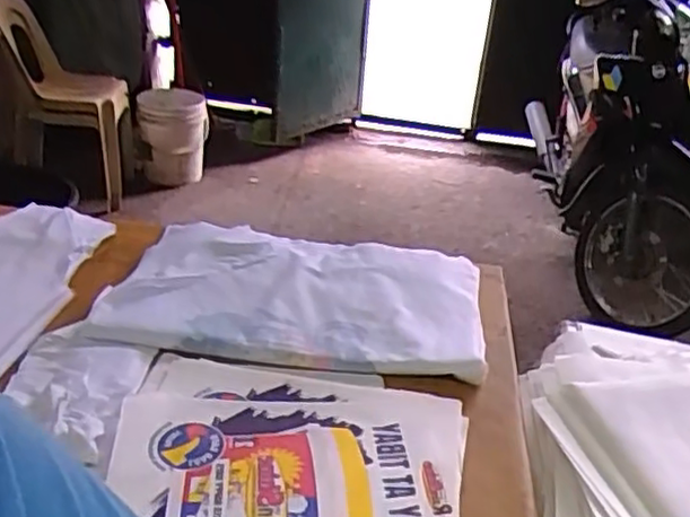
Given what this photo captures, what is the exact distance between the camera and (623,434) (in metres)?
0.879

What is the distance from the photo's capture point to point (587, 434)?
903mm

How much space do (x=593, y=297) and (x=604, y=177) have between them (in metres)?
0.434

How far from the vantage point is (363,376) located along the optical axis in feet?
3.305

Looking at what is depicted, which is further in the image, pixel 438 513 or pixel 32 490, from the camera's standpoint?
pixel 438 513

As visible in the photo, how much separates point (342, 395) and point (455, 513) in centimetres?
22.8

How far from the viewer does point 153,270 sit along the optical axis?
3.910ft

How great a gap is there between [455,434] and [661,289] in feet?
5.809

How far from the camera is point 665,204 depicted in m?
2.369

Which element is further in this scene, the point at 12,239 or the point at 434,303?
the point at 12,239

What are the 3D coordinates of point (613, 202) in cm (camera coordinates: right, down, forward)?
(96.5, -20.0, 267.5)

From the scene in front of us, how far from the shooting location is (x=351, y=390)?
0.989m

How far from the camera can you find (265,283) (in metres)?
1.192

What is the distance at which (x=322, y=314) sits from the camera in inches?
44.38

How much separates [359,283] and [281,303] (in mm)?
125

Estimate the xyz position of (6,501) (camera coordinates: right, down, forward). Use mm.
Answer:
(-96, 69, 216)

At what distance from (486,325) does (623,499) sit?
371 millimetres

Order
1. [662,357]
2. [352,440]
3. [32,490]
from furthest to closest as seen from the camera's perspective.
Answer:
1. [662,357]
2. [352,440]
3. [32,490]

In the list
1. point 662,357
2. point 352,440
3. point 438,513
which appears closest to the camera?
point 438,513

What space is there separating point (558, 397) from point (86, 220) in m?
0.866

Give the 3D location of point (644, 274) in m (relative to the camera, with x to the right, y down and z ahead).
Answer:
(1.003, 0.055, 2.494)

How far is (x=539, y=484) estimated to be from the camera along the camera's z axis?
879 mm

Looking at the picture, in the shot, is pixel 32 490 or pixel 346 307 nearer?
pixel 32 490
